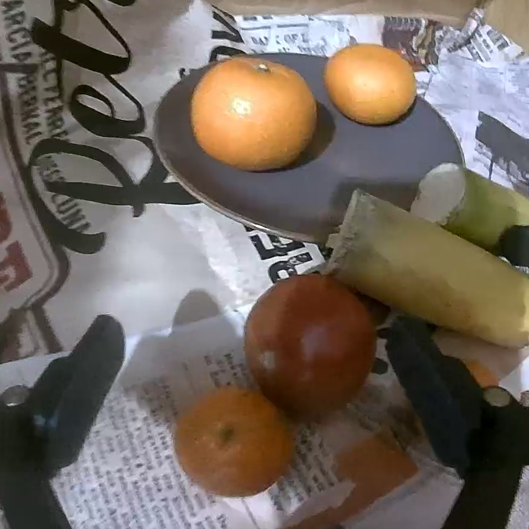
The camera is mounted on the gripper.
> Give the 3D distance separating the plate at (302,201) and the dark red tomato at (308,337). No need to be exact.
4in
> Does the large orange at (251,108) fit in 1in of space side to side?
No
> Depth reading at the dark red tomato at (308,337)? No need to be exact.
4in
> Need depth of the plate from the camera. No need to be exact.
7in
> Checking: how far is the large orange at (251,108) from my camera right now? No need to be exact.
7in
